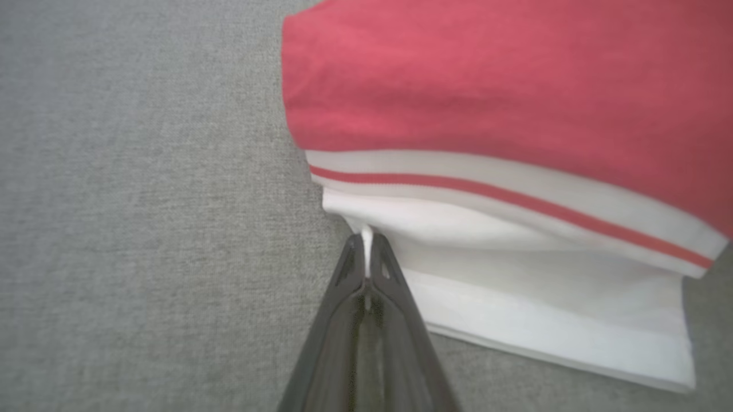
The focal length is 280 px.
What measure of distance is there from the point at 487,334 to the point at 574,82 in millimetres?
75

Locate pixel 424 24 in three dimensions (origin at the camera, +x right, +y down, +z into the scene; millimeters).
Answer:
(16, -54, 77)

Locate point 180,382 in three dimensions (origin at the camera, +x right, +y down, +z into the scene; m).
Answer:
(-0.052, 0.046, 0.075)

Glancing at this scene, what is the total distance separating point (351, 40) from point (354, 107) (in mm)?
19

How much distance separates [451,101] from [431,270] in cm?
5.4

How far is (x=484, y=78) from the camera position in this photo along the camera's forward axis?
69mm

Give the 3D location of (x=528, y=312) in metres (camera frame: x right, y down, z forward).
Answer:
(0.054, 0.032, 0.092)

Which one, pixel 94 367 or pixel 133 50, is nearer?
pixel 94 367

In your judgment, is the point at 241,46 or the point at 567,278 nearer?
the point at 567,278

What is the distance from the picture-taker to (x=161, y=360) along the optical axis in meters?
0.08

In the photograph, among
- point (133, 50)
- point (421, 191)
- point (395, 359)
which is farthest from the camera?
point (133, 50)

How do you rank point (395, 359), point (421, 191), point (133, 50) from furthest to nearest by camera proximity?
point (133, 50), point (421, 191), point (395, 359)

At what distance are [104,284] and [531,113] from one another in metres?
0.13

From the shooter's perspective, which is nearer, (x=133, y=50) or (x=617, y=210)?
(x=617, y=210)

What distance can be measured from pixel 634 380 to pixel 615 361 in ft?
0.03

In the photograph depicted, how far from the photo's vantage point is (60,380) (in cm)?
7.2

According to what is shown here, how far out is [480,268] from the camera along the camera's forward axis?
0.310 feet

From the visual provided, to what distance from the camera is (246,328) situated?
8.3 cm

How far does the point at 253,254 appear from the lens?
3.62 inches

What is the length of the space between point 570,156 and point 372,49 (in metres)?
0.06

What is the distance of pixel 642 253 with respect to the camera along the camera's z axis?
7.7cm

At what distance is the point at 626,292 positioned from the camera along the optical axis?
0.295ft

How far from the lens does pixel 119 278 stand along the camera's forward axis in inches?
3.32
